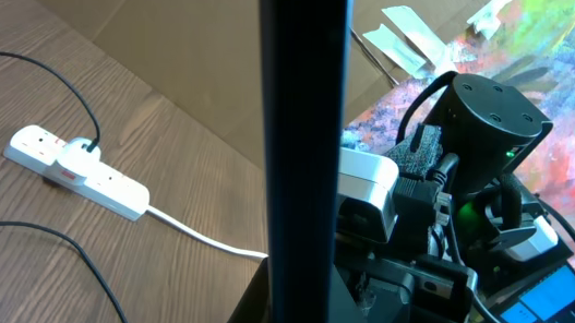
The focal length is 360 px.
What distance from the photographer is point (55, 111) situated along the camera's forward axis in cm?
60.6

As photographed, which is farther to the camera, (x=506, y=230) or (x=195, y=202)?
(x=195, y=202)

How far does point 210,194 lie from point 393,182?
26.34 inches

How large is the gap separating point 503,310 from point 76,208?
149.4 cm

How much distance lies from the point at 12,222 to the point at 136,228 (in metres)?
0.168

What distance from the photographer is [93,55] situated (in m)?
0.778

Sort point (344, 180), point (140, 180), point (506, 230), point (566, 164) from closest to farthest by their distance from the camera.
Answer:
point (344, 180)
point (506, 230)
point (140, 180)
point (566, 164)

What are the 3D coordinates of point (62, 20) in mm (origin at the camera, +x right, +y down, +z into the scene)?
(-486, -306, 772)

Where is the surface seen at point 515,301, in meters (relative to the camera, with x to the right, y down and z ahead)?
(0.874, 0.537, 1.327)

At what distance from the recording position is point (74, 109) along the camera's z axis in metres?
0.641

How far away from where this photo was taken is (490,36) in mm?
863

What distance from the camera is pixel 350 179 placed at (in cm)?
15.0

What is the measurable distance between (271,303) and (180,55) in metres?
0.850

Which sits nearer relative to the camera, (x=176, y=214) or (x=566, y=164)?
(x=176, y=214)

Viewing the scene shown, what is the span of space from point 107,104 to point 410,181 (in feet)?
2.324

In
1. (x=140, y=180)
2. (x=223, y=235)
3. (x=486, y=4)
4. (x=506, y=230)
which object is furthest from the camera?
(x=486, y=4)

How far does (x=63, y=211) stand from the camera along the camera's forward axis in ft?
1.669

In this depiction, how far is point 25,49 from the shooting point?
0.644 m

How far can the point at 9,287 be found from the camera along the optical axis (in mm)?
407

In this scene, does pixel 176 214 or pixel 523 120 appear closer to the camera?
pixel 523 120

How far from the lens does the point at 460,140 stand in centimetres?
20.1

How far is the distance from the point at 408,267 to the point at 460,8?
2.758 feet

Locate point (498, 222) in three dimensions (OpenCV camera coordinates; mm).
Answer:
(159, 46, 261)
